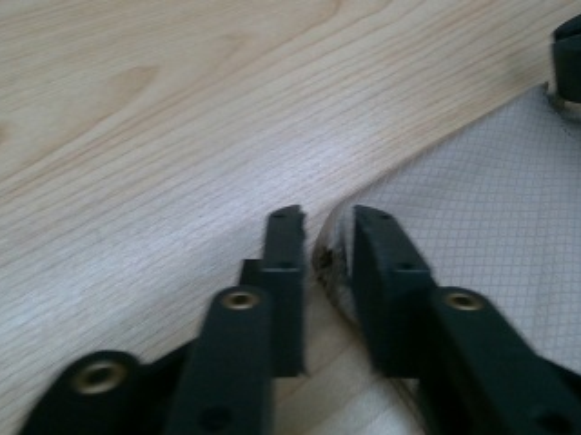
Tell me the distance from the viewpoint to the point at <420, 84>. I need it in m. 0.153 metres
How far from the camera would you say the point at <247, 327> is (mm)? 61 millimetres
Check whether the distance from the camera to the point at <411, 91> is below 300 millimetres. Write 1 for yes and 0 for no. 1
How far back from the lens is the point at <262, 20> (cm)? 15.3 centimetres
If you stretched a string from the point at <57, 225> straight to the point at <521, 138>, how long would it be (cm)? 15.2 centimetres
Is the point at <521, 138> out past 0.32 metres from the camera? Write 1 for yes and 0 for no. 0
